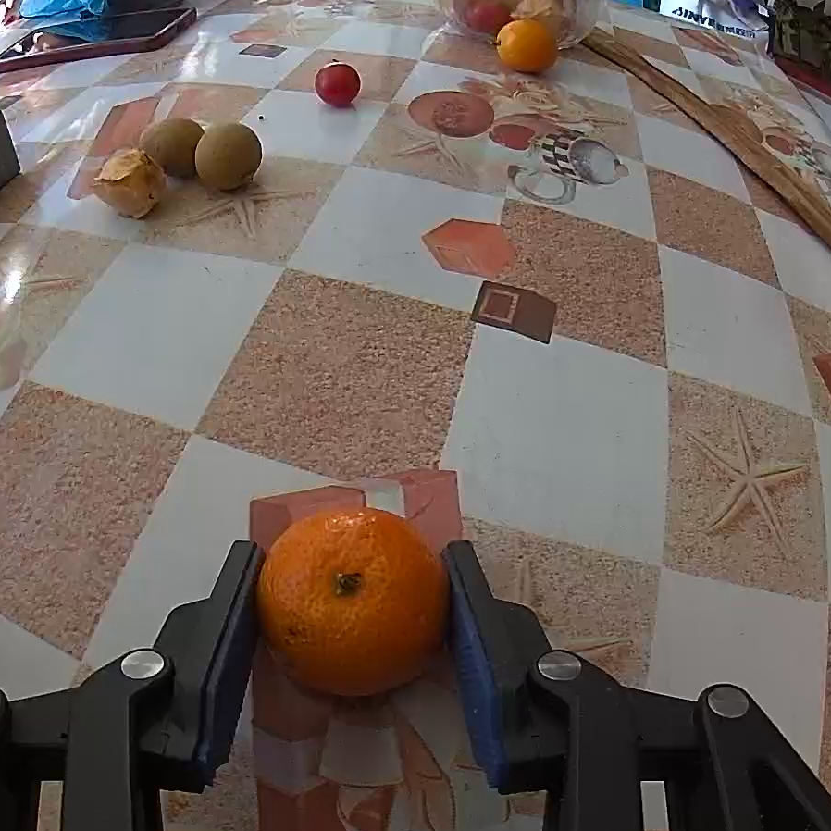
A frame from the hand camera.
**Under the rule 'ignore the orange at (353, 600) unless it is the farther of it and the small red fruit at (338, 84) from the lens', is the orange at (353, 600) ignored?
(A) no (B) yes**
(B) yes

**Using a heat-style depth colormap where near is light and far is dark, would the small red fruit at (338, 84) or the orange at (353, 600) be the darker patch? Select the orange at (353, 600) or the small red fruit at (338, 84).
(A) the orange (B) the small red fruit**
(B) the small red fruit

